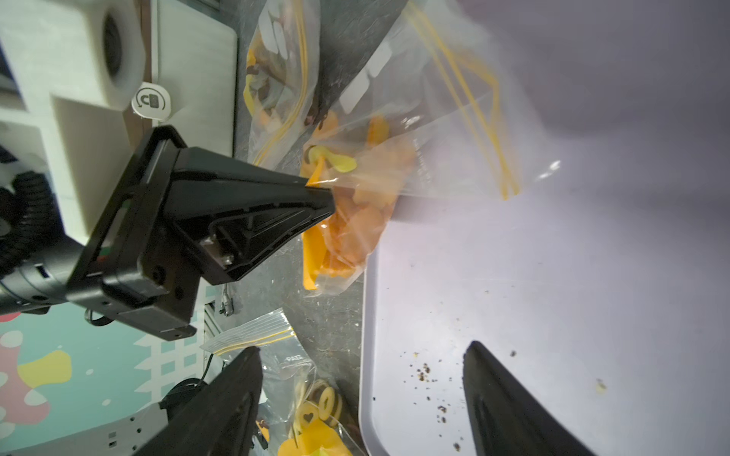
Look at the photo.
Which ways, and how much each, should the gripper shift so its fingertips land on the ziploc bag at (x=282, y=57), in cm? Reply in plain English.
Seen from the gripper's frame, the fingertips reach the ziploc bag at (x=282, y=57) by moving 7.7 cm to the left, 10.9 cm up and 22.8 cm forward.

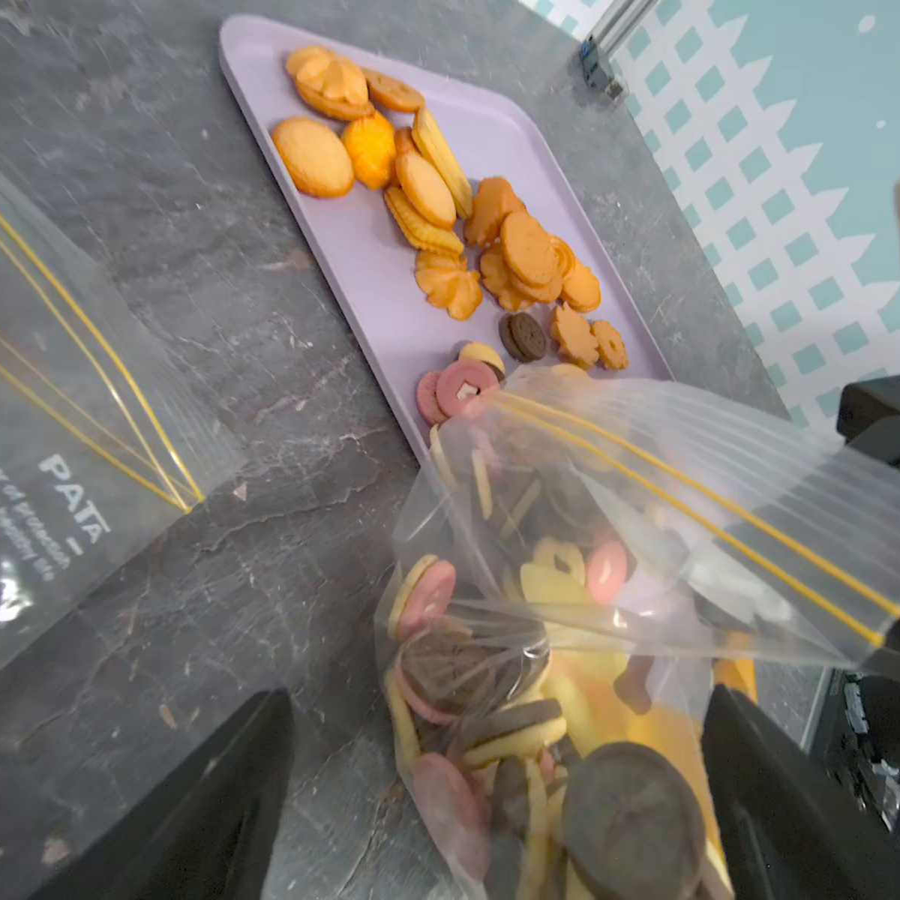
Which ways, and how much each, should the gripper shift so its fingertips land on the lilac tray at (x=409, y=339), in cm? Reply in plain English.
Seen from the gripper's frame, the fingertips reach the lilac tray by moving 4.3 cm to the left, 1.4 cm up and 18.6 cm forward.

